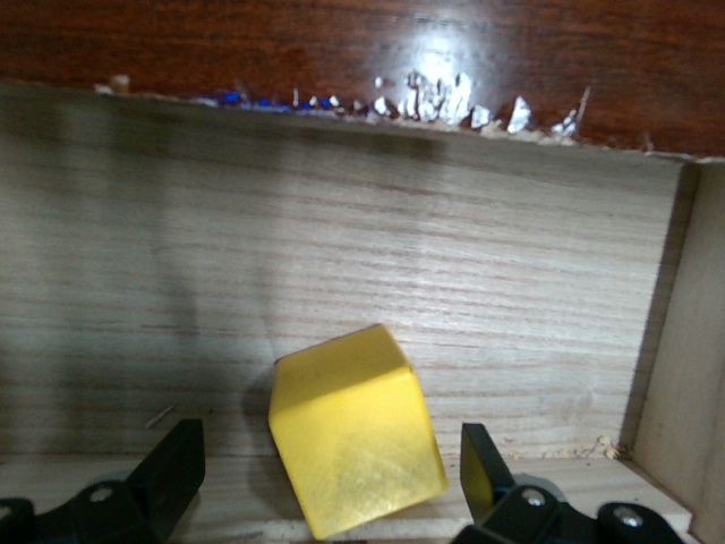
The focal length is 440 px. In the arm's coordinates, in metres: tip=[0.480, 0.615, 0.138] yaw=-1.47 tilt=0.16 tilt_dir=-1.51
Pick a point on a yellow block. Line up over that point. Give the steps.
Yellow block: pixel (351, 425)
Spot straight below the gripper: (336, 433)
Offset right in the picture ≈ 0.002 m
Offset up in the picture ≈ 0.014 m
Picture right, in the arm's axes = (cos(yaw), sin(yaw)) = (cos(-1.47), sin(-1.47)) = (0.101, -0.995)
Picture up, in the arm's axes = (-sin(yaw), cos(yaw)) = (0.995, 0.101)
Move = offset right * picture right + offset up * picture up = 0.002 * (0.101, -0.995) + 0.014 * (0.995, 0.101) = (0.014, -0.001) m
Target = tip + move = (0.480, 0.615) + (0.014, -0.001) = (0.494, 0.614) m
Distance to move = sqrt(0.014^2 + (-0.001)^2) = 0.014 m
Lined up before moving (within 0.02 m)? 0.014 < 0.02, so yes
